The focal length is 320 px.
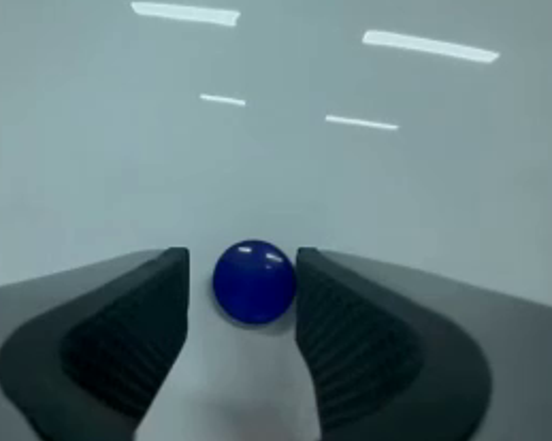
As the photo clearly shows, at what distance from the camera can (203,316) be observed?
0.407 feet

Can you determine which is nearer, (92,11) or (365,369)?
(365,369)

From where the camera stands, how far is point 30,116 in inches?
5.26

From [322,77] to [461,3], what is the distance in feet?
0.243

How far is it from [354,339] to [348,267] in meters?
0.021

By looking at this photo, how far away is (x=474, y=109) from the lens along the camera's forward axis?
112 millimetres

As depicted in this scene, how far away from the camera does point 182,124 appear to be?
12.4 centimetres

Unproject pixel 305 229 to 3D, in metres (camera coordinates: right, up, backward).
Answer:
(0.011, -0.003, -0.120)

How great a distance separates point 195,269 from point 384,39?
0.118 metres

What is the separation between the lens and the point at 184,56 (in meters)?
0.124

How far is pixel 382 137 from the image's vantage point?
11.6cm

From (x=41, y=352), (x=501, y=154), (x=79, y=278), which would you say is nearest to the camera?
(x=41, y=352)

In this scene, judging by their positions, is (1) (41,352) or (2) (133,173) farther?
(2) (133,173)

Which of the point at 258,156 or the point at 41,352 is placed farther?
the point at 258,156

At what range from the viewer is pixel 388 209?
0.116 m

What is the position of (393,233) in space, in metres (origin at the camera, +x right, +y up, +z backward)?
(0.041, -0.006, -0.117)

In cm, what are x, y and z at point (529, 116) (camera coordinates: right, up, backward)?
(10.2, 3.3, -10.9)

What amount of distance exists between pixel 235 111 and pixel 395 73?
0.066 m

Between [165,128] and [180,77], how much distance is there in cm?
2.4

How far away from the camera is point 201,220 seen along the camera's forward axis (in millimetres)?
124

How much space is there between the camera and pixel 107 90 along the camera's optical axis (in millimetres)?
128

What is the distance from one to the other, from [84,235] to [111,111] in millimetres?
56

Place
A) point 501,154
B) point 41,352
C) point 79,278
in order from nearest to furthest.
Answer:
1. point 41,352
2. point 79,278
3. point 501,154
